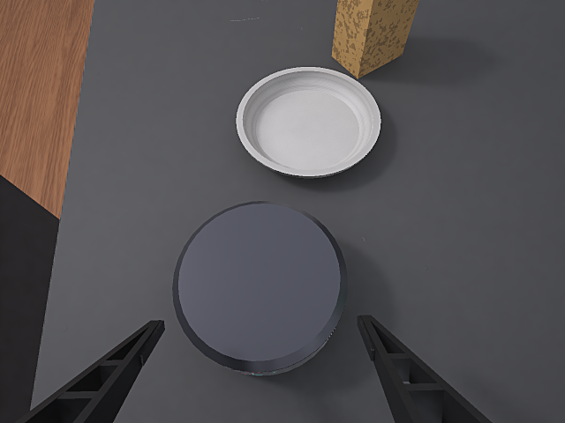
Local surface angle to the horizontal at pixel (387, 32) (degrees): 90
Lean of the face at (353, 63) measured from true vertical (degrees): 0
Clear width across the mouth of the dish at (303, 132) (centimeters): 9
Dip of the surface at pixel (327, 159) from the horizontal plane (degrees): 0
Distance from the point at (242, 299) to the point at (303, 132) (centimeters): 13
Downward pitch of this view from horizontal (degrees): 62
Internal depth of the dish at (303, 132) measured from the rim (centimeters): 1
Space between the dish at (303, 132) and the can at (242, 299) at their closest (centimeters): 3
